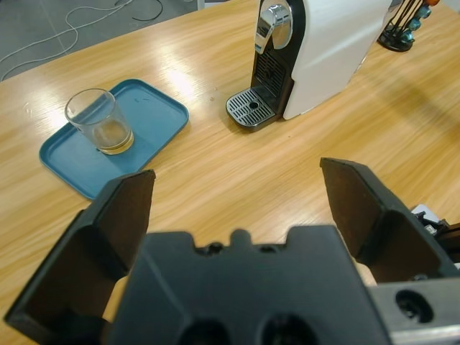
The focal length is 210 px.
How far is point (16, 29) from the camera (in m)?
1.624
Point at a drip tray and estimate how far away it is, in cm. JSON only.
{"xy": [249, 111], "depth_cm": 41.2}
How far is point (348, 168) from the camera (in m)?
0.092
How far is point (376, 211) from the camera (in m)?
0.074
